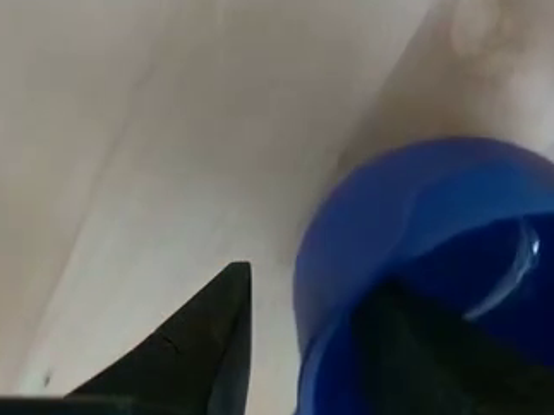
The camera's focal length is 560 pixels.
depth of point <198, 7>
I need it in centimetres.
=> 12.9
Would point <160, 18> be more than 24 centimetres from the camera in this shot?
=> No.
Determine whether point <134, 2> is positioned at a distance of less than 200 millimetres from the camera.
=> Yes.
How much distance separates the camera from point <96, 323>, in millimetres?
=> 162
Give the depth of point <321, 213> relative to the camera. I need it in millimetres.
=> 149
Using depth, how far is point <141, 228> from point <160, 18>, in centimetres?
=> 5.6
